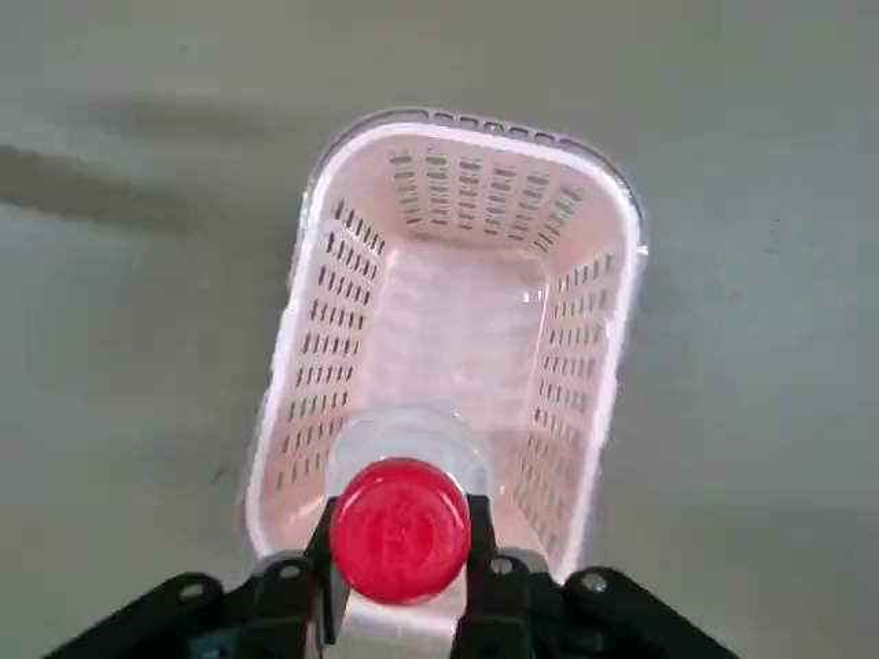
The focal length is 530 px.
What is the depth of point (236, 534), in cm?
46.8
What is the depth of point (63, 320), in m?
0.48
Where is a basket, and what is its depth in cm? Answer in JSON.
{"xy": [471, 250], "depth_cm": 46.4}
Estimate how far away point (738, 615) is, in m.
0.45
